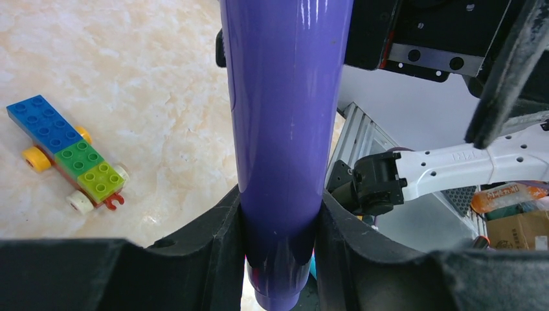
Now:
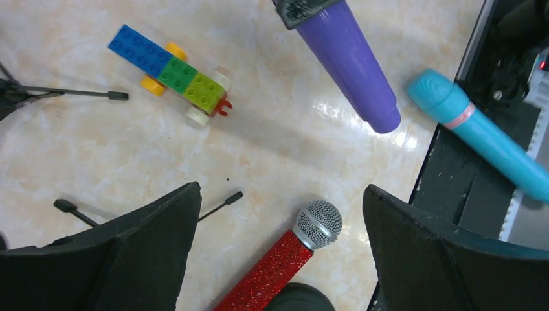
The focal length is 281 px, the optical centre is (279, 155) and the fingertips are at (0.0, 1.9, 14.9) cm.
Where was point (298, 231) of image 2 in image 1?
out of view
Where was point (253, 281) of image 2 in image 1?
out of view
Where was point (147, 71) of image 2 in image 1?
[45, 143]
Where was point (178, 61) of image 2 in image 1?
[87, 145]
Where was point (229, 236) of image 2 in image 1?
out of view
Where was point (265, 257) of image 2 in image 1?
out of view
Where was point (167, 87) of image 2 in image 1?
[57, 165]
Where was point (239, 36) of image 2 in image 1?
[149, 144]
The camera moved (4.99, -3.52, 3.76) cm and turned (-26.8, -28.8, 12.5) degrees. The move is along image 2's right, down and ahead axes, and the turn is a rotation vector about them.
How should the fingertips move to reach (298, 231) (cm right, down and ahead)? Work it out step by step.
In image 1: out of view, so can't triangulate
Depth ≈ 30.3 cm
Right of the camera = (x - centre x) · depth / focal length = (298 - 279) · 30.3 / 281 = 2.0 cm
Down from the camera = (y - centre y) · depth / focal length = (231 - 155) · 30.3 / 281 = 8.2 cm
Offset = (right, down, depth) - fingertips = (2.0, 8.2, 30.3) - (0.0, 1.9, 14.9) = (2.0, 6.3, 15.4) cm
Between the fingers? no
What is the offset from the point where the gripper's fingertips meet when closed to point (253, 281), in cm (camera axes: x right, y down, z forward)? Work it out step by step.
In image 1: out of view, so can't triangulate
Depth ≈ 30.3 cm
Right of the camera = (x - centre x) · depth / focal length = (253 - 279) · 30.3 / 281 = -2.8 cm
Down from the camera = (y - centre y) · depth / focal length = (281 - 155) · 30.3 / 281 = 13.6 cm
Offset = (right, down, depth) - fingertips = (-2.8, 13.6, 30.3) - (0.0, 1.9, 14.9) = (-2.8, 11.7, 15.4) cm
Between the fingers? no
